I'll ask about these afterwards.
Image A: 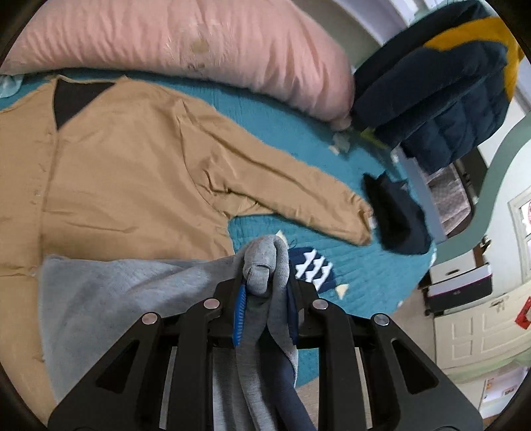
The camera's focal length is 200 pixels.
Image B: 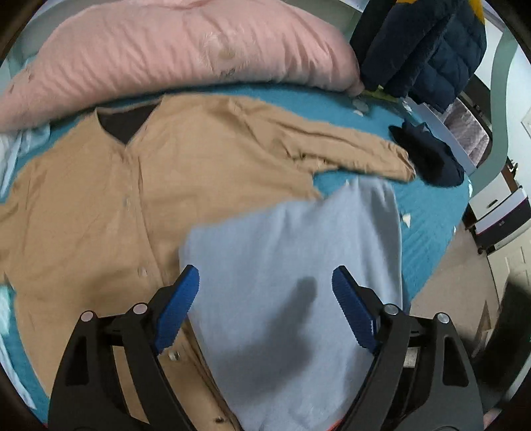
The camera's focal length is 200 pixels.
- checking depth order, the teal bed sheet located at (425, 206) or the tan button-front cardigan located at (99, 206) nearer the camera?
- Between the teal bed sheet located at (425, 206) and the tan button-front cardigan located at (99, 206), the lens is nearest to the tan button-front cardigan.
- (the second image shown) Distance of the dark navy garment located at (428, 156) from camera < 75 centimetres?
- yes
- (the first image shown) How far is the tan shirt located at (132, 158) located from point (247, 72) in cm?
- The distance of the tan shirt located at (132, 158) from point (247, 72) is about 26.8 centimetres.
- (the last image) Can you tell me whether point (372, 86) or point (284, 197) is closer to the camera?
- Of point (372, 86) and point (284, 197), the one in front from the camera's view is point (284, 197).
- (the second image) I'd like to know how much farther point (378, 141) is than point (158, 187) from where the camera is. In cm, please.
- Relative to the camera, point (378, 141) is deeper than point (158, 187) by 17.6 centimetres.
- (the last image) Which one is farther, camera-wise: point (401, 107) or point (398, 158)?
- In terms of distance to the camera, between point (401, 107) and point (398, 158) the larger belongs to point (401, 107).
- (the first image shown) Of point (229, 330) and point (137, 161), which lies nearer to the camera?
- In the depth comparison of point (229, 330) and point (137, 161), the closer one is point (229, 330).
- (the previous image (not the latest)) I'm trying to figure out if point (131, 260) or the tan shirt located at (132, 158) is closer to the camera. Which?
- Out of point (131, 260) and the tan shirt located at (132, 158), closest to the camera is point (131, 260).
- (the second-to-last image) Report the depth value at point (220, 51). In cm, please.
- Point (220, 51) lies at roughly 26.4 centimetres from the camera.
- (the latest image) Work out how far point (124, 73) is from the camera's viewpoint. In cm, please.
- From the lens, point (124, 73) is about 24.1 centimetres away.
